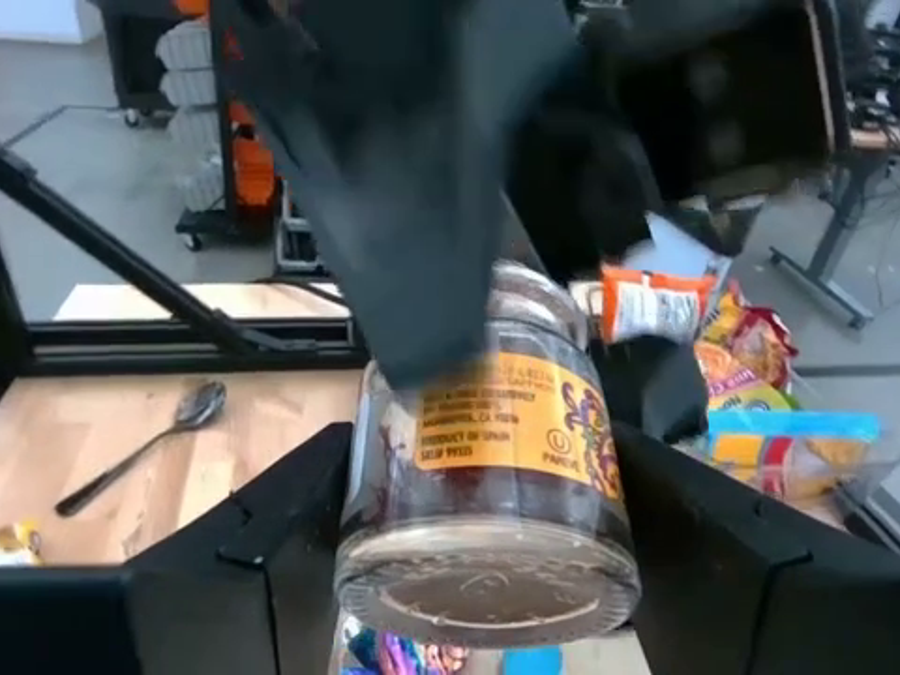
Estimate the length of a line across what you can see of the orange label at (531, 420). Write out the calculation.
Real size ≈ 2.7 cm
Edges: (422, 404), (610, 433)
Size in the image = √((610 − 422)² + (433 − 404)²) = 190 px
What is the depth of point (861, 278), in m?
2.838
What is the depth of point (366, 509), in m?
0.077
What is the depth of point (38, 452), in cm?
50.3
